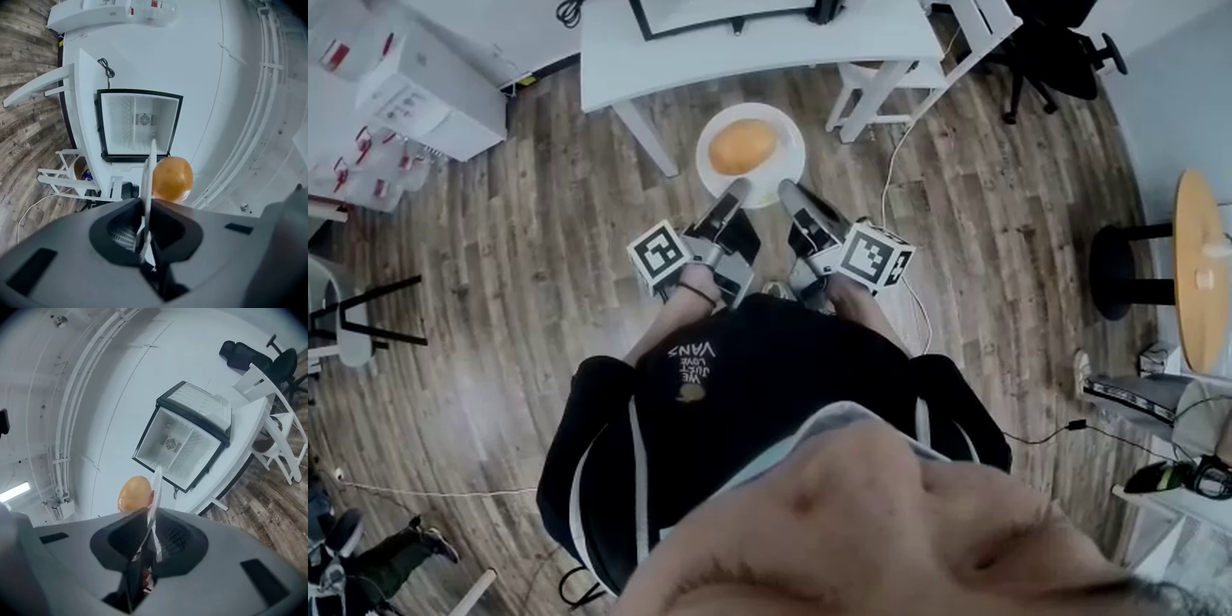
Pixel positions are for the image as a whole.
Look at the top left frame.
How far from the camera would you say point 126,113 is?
Approximately 63.4 cm.
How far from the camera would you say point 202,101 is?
Approximately 114.2 cm.
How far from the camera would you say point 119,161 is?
Approximately 58.1 cm.
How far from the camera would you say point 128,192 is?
Approximately 182.6 cm.
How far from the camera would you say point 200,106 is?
Approximately 118.7 cm.
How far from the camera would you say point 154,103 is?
Approximately 63.5 cm.
